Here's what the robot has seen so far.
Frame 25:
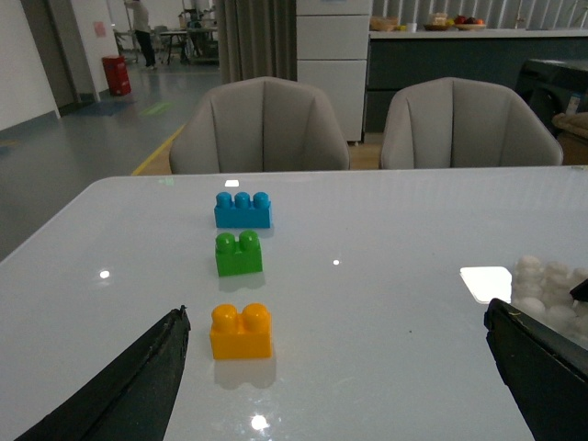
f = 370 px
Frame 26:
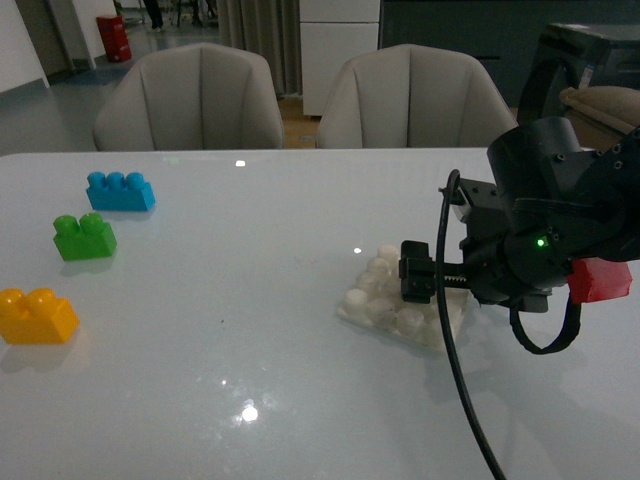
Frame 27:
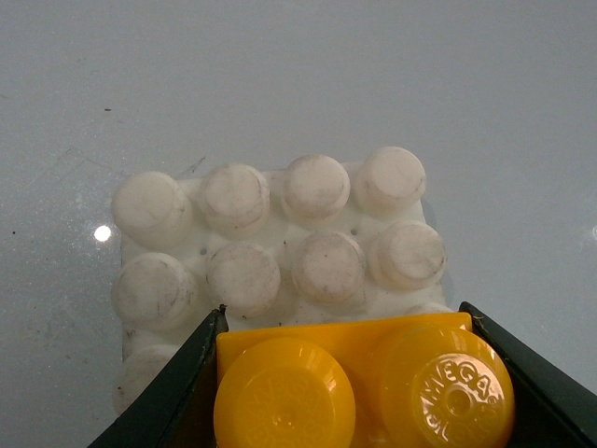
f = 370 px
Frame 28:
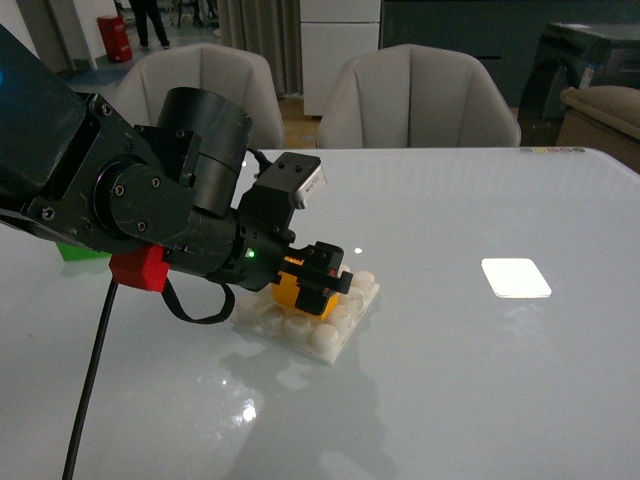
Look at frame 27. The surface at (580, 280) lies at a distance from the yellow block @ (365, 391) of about 15.2 centimeters.
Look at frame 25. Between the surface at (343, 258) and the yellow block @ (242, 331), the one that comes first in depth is the yellow block @ (242, 331).
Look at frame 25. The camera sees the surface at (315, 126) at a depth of 97.5 centimeters.
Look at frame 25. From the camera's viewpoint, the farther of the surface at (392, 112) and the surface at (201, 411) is the surface at (392, 112).
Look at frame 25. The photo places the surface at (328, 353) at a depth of 40.7 centimeters.
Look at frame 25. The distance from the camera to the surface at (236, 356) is 39.6 centimeters.
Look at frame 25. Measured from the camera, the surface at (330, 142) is 96.0 centimeters away.
